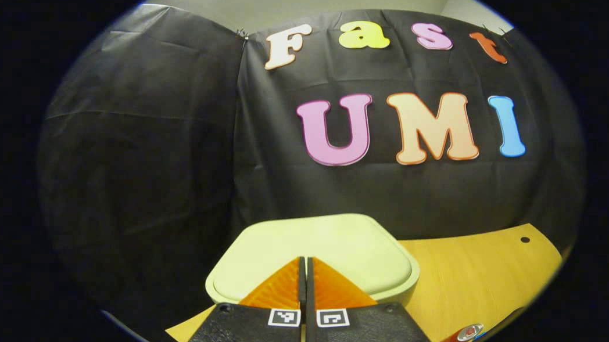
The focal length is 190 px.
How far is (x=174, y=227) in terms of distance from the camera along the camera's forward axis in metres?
0.485

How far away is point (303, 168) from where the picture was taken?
2.492 ft

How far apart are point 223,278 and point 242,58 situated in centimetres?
113.3

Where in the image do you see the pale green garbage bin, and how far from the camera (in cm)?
(316, 252), 18.7 cm

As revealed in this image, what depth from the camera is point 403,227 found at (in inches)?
24.45

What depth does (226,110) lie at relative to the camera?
776 millimetres

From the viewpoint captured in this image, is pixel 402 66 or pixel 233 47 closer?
pixel 402 66

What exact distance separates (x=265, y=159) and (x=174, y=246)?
0.582 meters

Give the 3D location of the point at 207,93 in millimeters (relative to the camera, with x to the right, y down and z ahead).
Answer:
(-414, -380, 643)

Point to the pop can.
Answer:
(461,337)

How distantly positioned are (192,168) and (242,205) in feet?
1.216

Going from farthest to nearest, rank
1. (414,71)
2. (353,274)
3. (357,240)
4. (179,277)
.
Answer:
(414,71)
(179,277)
(357,240)
(353,274)

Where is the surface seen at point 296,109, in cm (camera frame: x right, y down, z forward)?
(-3.4, -29.7, 74.2)

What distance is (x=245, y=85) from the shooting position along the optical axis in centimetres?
84.8

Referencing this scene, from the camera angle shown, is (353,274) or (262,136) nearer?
(353,274)

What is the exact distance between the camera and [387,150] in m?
0.612

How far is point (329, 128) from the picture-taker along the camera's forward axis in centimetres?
68.9

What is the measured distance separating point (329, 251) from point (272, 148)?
688 mm

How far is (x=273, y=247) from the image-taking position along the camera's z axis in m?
0.211
